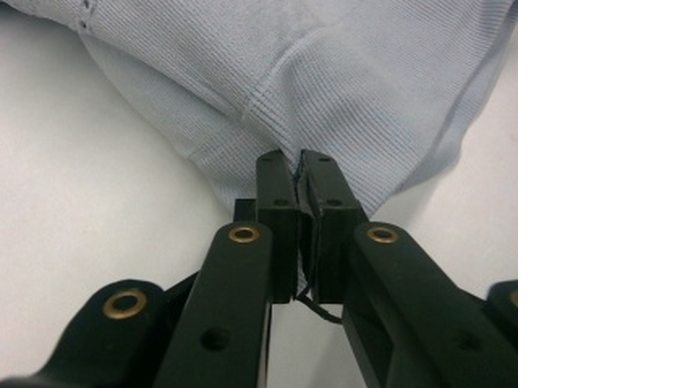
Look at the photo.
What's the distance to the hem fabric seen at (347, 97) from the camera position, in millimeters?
approx. 112 mm
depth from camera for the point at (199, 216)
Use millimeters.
approx. 130 mm
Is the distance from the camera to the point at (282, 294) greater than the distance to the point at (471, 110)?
no
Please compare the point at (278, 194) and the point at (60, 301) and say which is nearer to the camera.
the point at (278, 194)
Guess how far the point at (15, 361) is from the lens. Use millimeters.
approx. 111 mm
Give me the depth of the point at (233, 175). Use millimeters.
approx. 118 mm
